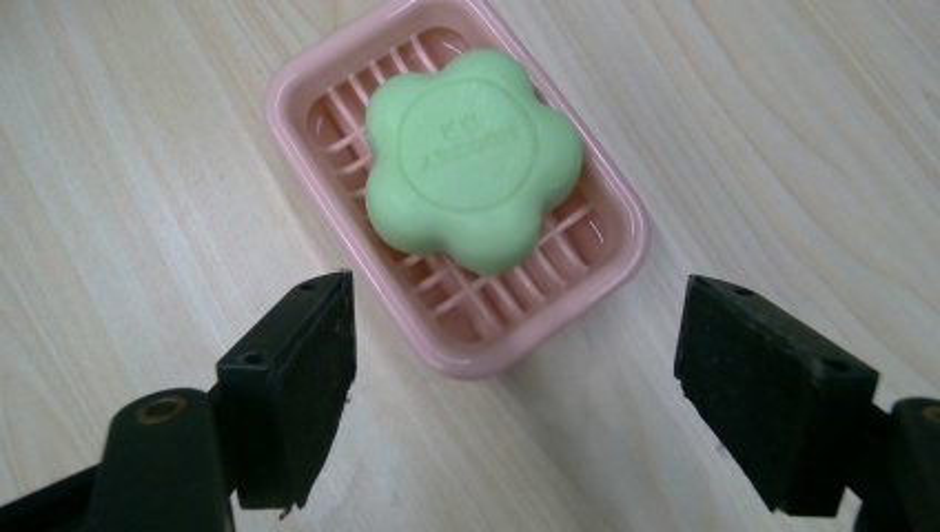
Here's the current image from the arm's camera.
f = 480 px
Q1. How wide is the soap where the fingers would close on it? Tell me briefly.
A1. In reality, the soap is 58 mm wide.

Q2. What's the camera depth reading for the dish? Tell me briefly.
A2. The dish sits 145 mm from the camera.

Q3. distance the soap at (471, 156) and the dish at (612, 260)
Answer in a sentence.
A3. A string stretched from the soap to the dish would measure 54 mm.

